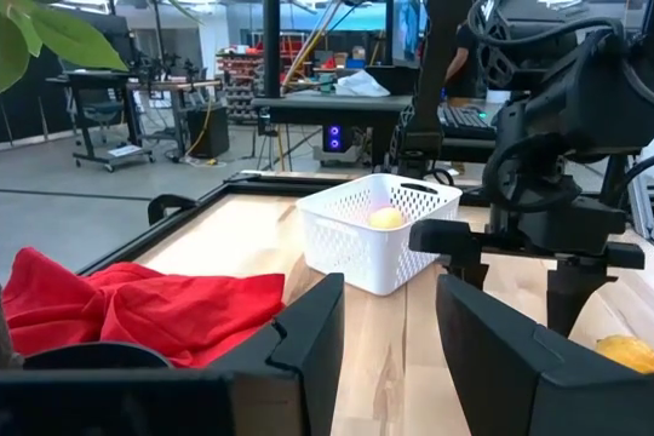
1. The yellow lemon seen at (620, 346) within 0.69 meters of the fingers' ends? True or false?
True.
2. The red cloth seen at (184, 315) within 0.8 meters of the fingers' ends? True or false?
True.
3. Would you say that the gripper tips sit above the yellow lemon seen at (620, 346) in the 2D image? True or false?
True.
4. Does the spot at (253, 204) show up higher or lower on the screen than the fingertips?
Higher.
